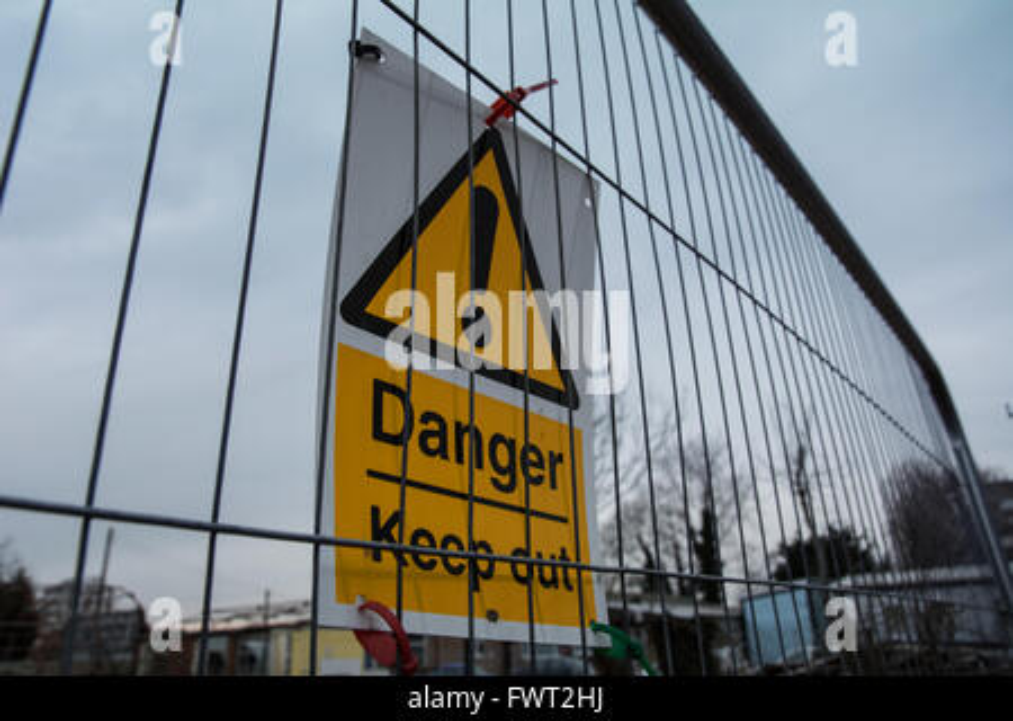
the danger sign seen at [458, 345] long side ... 572 millimetres
